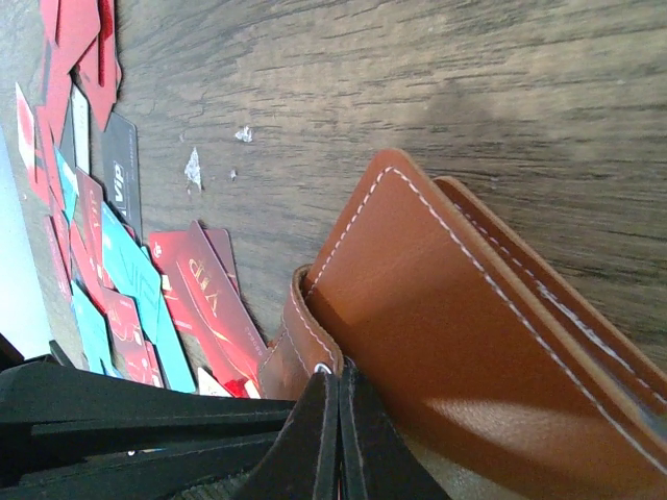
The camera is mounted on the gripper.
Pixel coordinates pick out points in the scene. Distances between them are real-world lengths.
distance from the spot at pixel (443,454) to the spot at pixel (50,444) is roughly 3 in
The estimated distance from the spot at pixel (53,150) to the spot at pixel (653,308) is 16 in.
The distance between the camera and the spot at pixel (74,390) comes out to 4 in.
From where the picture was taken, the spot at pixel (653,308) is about 3 in away.
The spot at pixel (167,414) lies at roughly 4 in from the camera.
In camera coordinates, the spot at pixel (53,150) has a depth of 13 in.
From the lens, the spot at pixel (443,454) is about 3 in away.
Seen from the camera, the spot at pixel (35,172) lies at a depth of 16 in.
